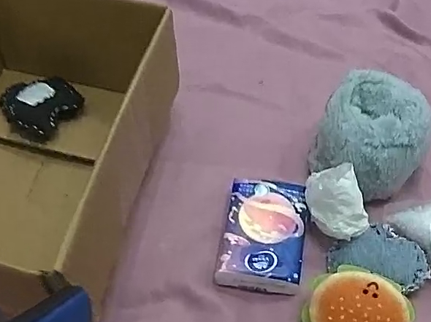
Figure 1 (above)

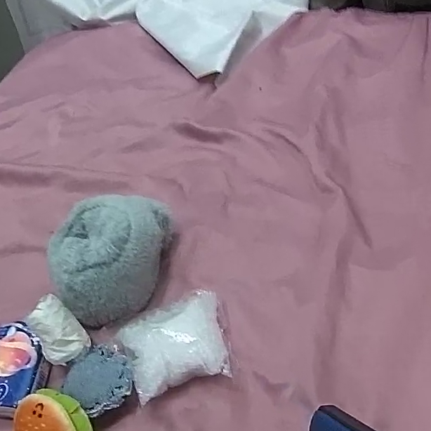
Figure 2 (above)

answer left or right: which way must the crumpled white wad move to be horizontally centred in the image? Right.
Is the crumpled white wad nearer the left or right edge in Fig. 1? Right.
